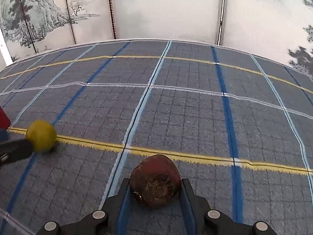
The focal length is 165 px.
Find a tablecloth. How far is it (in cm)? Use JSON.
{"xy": [210, 125], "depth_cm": 16.9}
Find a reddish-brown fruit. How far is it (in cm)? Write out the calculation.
Position in the image: (155, 181)
Endpoints: (135, 199), (175, 164)
Apparent size = sqrt((175 - 135)^2 + (199 - 164)^2) = 53 px
Actual size ≈ 3.5 cm
Depth = focal length * actual size / apparent size = 165 * 3.5 / 53 = 10.9 cm
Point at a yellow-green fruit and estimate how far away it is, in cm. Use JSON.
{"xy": [41, 135], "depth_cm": 13.5}
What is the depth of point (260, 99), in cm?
20.0
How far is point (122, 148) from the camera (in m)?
0.154
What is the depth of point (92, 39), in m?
0.801
